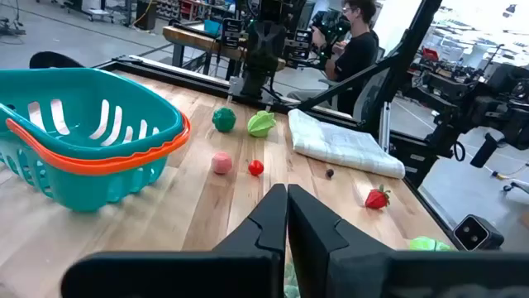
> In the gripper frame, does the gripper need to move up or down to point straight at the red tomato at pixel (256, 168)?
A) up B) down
B
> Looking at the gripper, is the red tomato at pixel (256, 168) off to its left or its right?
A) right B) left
B
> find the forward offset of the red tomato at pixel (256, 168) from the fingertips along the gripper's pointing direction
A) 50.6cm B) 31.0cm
B
